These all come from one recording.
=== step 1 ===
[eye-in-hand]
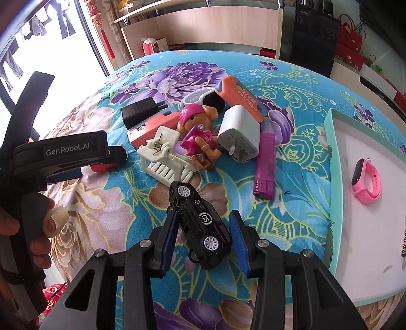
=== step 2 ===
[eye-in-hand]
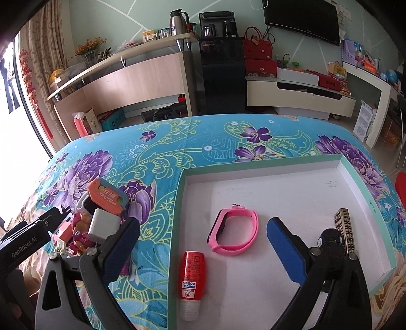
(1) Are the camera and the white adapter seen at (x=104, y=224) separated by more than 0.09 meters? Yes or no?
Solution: yes
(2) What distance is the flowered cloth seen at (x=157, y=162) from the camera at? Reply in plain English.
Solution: About 0.286 meters from the camera.
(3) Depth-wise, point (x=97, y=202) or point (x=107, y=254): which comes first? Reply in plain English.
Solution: Point (x=107, y=254), it seems.
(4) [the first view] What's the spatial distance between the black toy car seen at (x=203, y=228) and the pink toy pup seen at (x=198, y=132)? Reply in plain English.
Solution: The distance is about 0.085 meters.
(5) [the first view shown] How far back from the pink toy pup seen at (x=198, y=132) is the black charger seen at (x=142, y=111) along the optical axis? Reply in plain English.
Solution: 0.044 meters, approximately.
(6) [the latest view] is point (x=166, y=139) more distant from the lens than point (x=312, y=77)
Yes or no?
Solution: no
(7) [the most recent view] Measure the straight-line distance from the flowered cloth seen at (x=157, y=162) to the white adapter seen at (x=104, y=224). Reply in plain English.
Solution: Looks like 0.153 meters.
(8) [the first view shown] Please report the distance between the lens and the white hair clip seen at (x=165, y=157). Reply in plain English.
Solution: It's roughly 0.121 meters from the lens.
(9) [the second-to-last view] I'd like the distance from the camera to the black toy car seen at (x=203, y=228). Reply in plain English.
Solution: About 0.101 meters from the camera.
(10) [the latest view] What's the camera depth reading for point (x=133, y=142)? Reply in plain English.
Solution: Around 0.347 meters.
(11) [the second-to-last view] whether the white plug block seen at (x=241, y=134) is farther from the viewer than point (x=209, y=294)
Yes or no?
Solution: yes
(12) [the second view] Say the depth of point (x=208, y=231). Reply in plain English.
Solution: Estimated at 0.181 meters.
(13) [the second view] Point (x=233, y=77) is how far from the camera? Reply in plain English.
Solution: 1.000 meters from the camera.
